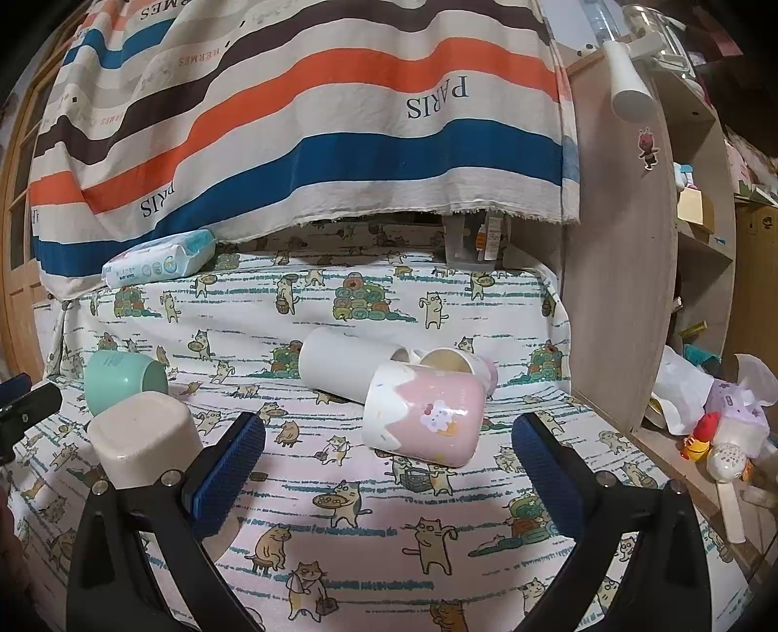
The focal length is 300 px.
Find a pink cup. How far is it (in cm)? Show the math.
Position in the image: (422, 413)
Endpoints: (366, 399), (481, 424)
Span in pixels = √((481 − 366)² + (424 − 399)²) = 118 px
Real span ≈ 9.3 cm
Depth = focal length × real span / span in pixels = 300 × 9.3 / 118 = 23.6 cm
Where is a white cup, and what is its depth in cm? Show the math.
Position in the image: (339, 363)
Endpoints: (343, 397), (358, 337)
Span in pixels = √((358 − 343)² + (397 − 337)²) = 62 px
Real span ≈ 7.2 cm
Depth = focal length × real span / span in pixels = 300 × 7.2 / 62 = 34.8 cm
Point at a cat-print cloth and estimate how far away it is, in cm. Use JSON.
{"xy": [352, 538], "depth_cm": 16.7}
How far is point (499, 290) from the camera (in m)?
0.411
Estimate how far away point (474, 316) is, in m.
0.417
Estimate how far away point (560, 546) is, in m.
0.144
